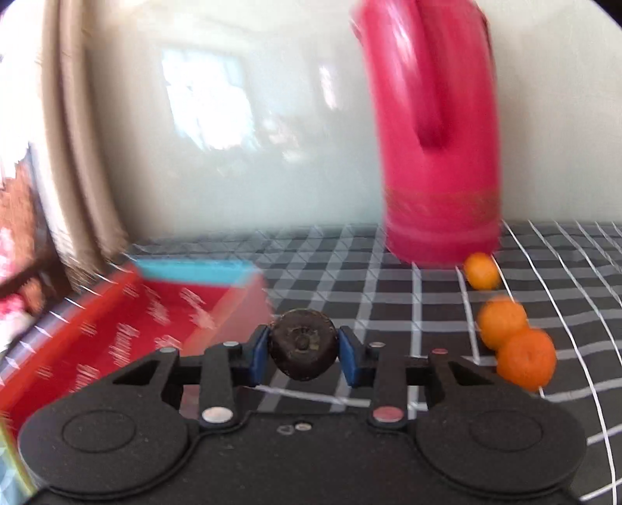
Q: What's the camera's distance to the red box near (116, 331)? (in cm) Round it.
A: 25 cm
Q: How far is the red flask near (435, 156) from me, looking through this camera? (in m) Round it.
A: 0.23 m
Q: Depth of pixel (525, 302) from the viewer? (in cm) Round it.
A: 20 cm
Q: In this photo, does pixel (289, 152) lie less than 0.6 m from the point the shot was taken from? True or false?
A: true
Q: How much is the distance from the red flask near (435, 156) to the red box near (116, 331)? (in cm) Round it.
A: 36 cm
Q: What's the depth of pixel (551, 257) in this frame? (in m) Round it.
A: 0.24 m
